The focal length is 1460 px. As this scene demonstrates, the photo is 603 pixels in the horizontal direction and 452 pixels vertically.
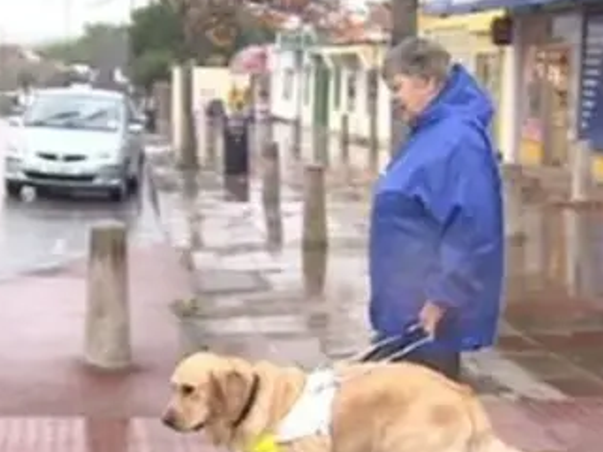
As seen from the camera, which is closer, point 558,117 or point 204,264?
point 204,264

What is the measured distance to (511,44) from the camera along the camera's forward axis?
3000 centimetres

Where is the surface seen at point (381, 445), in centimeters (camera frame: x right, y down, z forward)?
(27, 75, 501)

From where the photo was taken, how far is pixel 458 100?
5210mm

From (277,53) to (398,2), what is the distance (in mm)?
45852

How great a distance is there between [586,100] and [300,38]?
814 inches

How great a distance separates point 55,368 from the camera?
8.85 m

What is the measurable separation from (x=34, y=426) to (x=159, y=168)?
73.5ft

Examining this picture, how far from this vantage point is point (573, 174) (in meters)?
21.6

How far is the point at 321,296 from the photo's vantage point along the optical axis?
1214 cm

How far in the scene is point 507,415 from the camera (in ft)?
25.6

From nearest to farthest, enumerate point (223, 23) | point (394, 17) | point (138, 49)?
point (394, 17), point (223, 23), point (138, 49)

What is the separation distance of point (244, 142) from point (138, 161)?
83.8 inches

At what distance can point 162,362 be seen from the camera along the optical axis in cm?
902

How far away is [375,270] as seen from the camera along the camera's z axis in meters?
5.28

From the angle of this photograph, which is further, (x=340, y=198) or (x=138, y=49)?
(x=138, y=49)

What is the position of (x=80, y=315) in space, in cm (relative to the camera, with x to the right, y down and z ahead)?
(-168, 68, 1099)

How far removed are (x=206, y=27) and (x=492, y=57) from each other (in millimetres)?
12444

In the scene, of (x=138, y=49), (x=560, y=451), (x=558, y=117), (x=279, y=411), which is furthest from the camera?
(x=138, y=49)

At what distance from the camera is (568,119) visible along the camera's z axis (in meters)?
27.1

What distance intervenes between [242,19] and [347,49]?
25.6m

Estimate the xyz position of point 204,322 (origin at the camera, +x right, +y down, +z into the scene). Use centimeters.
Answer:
(-71, 71, 1070)

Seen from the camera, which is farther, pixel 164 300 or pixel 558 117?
pixel 558 117
